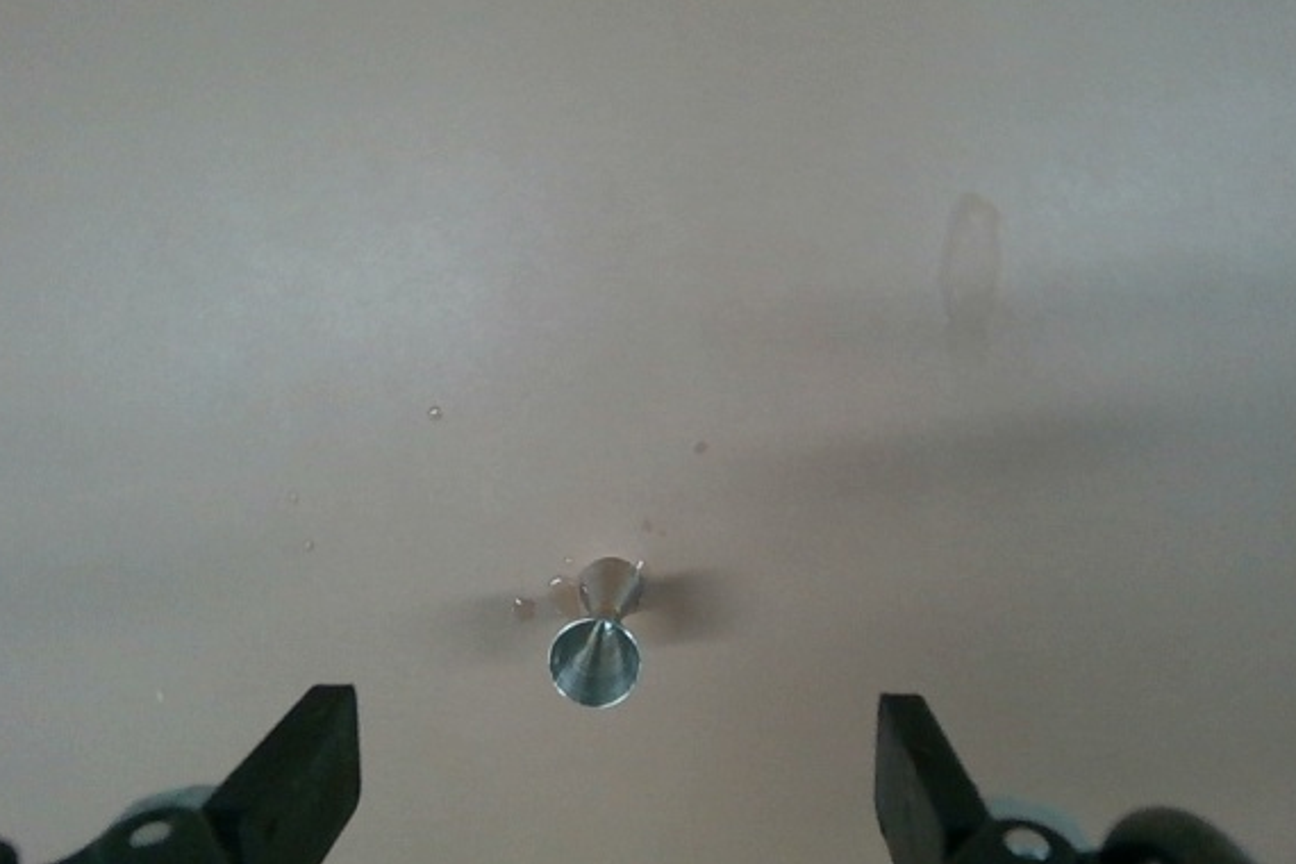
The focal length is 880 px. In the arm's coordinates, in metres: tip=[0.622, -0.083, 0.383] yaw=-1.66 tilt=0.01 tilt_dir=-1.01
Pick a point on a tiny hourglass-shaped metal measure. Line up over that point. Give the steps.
Tiny hourglass-shaped metal measure: at (592, 653)
Where the gripper would land: (652, 451)
Error right in the image ≈ -0.033 m
Error up in the image ≈ -0.094 m
Image right, in the arm's axes = (cos(yaw), sin(yaw)) = (cos(-1.66), sin(-1.66)) = (-0.089, -0.996)
Image up, in the arm's axes = (-sin(yaw), cos(yaw)) = (0.996, -0.089)
Move = error right × image right + error up × image up = -0.033 × (-0.089, -0.996) + (-0.094) × (0.996, -0.089) = (-0.091, 0.041) m
New position = tip + move = (0.622, -0.083) + (-0.091, 0.041) = (0.531, -0.042) m
Distance to move = √((-0.091)² + 0.041²) = 0.100 m
Lined up to begin with (within 0.02 m)? 0.100 ≥ 0.02, so no
